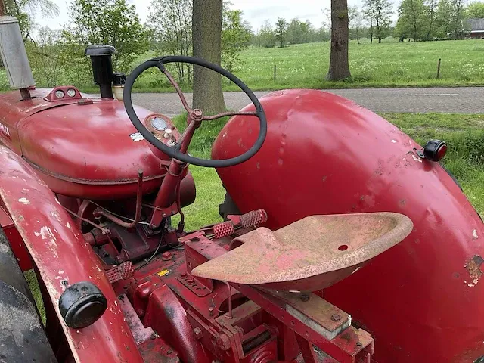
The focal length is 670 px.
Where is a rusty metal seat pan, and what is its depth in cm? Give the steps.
Pixel: (307, 250)
Edges: (193, 274), (411, 228)
Size in the image = sqrt((411 - 193)^2 + (274 - 228)^2) = 223 px
Actual size: about 45.0 cm
Distance = focal length * actual size / size in the image = 670 * 45.0 / 223 = 135.2 cm
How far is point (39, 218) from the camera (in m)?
1.462
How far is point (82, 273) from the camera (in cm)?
140.7
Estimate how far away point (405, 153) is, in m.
1.612
